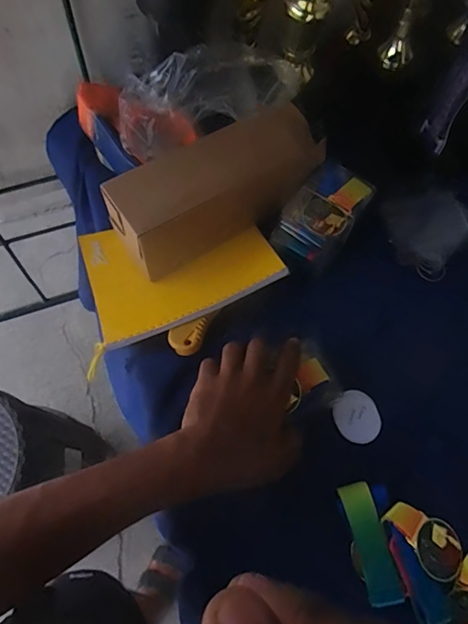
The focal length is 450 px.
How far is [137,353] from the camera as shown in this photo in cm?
47.1

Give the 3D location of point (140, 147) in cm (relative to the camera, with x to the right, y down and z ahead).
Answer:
(-9.7, -17.0, 46.3)

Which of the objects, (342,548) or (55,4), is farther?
(55,4)

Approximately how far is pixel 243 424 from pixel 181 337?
0.400ft

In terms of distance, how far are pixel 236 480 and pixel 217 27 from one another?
0.48m

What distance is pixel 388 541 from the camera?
39.7 cm

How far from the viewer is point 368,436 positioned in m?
0.44

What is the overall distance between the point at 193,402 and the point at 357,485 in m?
0.17

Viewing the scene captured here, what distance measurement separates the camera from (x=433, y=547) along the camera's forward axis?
397 millimetres

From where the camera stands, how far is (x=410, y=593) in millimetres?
379

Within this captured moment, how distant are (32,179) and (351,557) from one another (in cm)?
69.3

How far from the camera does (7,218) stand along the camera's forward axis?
0.78 metres

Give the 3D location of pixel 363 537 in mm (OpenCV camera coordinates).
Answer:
(116, 201, 401)

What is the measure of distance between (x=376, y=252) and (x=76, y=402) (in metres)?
1.16

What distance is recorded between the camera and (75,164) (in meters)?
0.57

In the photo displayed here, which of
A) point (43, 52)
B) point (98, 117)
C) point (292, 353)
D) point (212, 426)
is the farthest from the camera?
point (43, 52)

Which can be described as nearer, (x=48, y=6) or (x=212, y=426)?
(x=212, y=426)

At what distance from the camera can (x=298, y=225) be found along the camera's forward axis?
49.4 cm

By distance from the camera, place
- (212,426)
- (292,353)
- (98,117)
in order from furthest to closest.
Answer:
(98,117) > (292,353) > (212,426)

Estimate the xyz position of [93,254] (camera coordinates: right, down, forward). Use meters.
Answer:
(-0.159, -0.065, 0.506)

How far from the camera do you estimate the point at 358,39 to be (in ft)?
1.98

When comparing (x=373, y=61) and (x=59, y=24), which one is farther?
(x=373, y=61)

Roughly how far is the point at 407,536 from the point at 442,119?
45.2 cm
